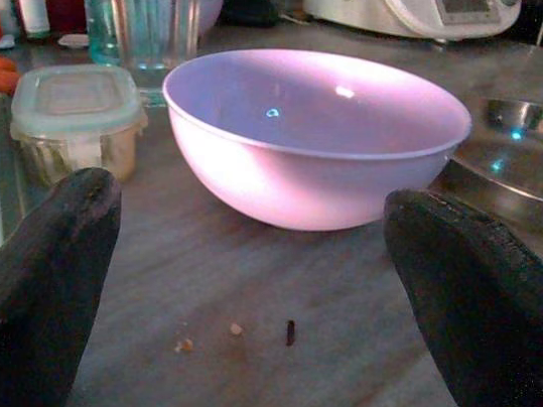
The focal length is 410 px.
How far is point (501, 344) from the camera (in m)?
0.062
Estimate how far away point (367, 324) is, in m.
0.163
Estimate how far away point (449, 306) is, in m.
0.074
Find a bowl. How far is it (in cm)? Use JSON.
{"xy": [302, 138], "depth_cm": 24.6}
